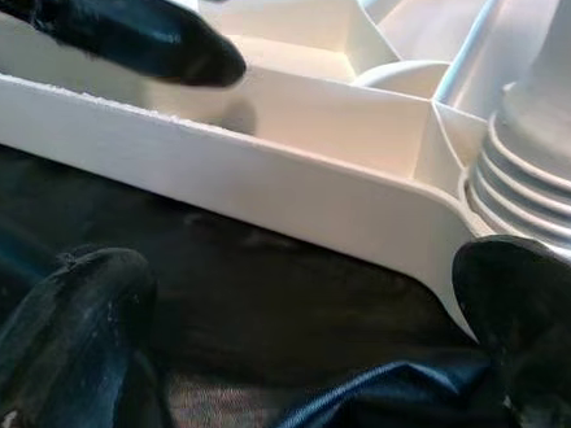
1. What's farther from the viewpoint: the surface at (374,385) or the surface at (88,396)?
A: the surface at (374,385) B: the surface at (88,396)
A
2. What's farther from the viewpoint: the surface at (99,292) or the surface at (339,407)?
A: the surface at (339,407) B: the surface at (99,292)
A
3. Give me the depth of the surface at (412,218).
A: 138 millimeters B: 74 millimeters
A
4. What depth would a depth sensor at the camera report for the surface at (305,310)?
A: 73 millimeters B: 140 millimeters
B
